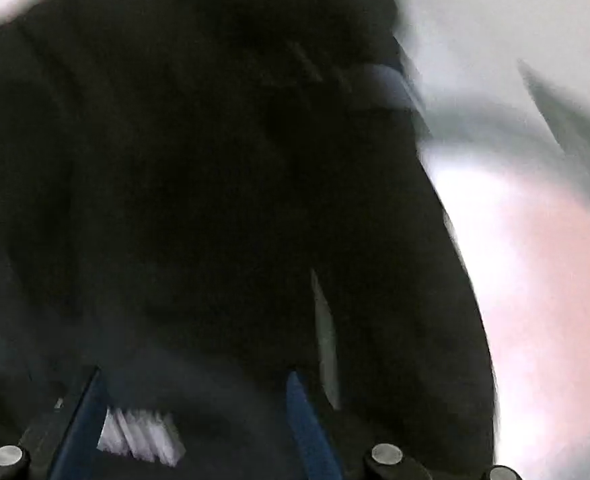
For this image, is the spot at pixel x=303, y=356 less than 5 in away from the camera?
no
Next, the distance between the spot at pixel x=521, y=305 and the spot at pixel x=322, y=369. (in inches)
4.4 in
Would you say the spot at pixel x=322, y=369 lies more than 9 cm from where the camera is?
yes
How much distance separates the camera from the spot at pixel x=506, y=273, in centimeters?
19.9 cm
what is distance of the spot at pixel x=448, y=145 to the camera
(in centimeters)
21.9 cm
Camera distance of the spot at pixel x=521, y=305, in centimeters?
19.4 cm
